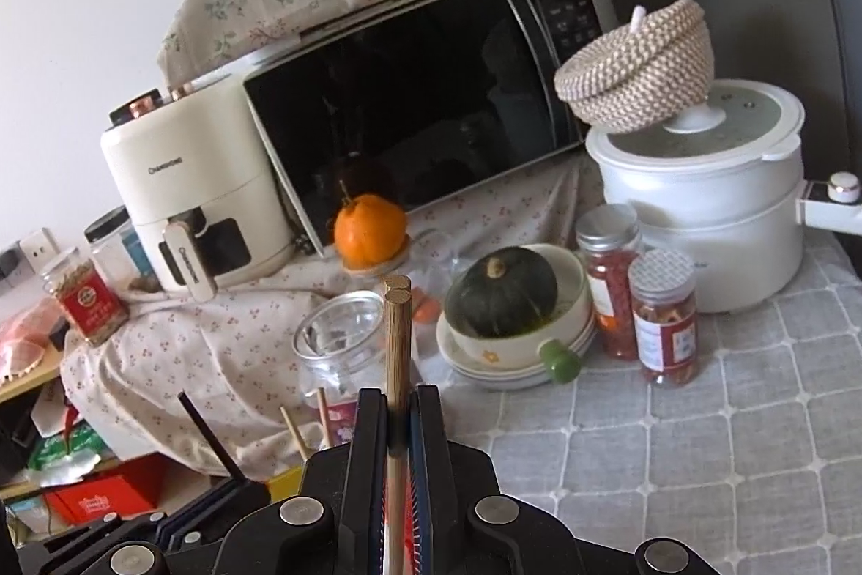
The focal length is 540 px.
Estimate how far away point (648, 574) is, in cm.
6.2
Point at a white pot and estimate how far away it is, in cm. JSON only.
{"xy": [718, 187], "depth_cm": 41.2}
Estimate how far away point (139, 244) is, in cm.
83.1
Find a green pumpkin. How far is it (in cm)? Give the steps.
Position in the image: (506, 296)
Opposite edges: (445, 311), (556, 278)
Size in pixels = sqrt((556 - 445)**2 + (311 - 278)**2) = 116 px
Physical size ~ 11.9 cm
Depth = focal length * physical size / size in pixels = 540 * 11.9 / 116 = 55.4 cm
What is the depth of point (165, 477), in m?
1.089
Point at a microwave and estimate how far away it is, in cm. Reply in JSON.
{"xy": [417, 98], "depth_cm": 65.3}
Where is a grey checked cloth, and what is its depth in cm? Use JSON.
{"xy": [803, 465], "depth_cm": 31.3}
